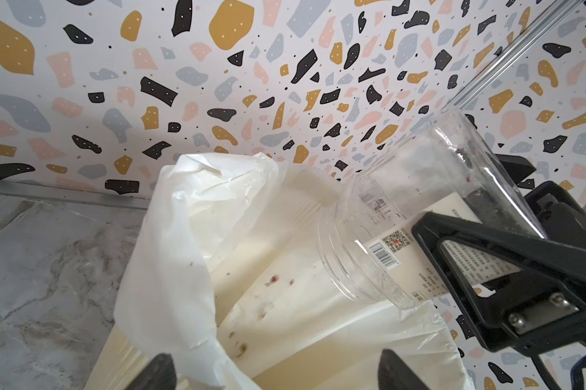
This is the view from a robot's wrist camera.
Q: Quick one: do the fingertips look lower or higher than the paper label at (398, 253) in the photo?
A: The fingertips are lower in the photo.
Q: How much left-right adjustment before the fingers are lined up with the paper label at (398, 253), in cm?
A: Should be 6.6 centimetres right.
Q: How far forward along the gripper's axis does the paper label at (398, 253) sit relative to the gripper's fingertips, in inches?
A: 2.4 inches or so.
